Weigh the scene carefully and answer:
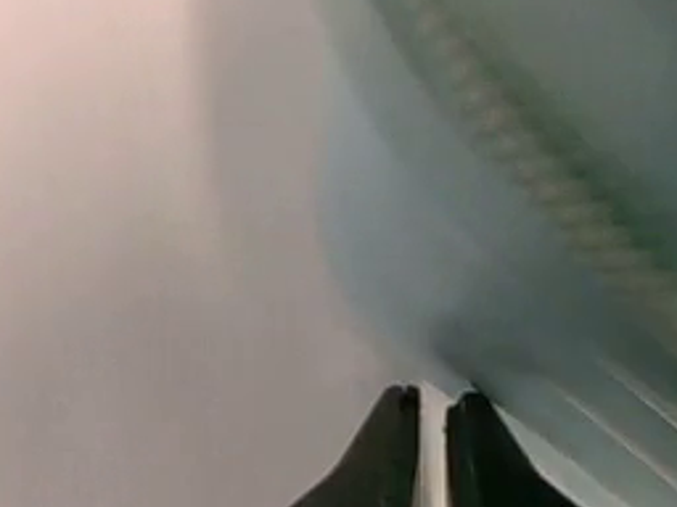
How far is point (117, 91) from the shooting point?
7.51 inches

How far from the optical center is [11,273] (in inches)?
7.17

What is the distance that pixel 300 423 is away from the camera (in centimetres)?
18.0

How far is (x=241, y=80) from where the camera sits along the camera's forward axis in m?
0.194

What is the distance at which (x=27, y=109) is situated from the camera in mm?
188

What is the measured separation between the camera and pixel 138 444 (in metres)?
0.179

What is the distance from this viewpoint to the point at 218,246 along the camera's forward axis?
18.8cm

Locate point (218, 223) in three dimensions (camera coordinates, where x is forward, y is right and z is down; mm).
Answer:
(189, -22, -5)

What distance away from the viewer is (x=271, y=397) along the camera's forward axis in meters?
0.181

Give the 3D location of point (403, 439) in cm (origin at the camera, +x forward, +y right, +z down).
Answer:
(12.1, 0.7, 2.2)

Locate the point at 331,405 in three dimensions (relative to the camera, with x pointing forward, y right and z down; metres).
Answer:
(0.179, -0.001, 0.026)

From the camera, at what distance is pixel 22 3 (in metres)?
0.191
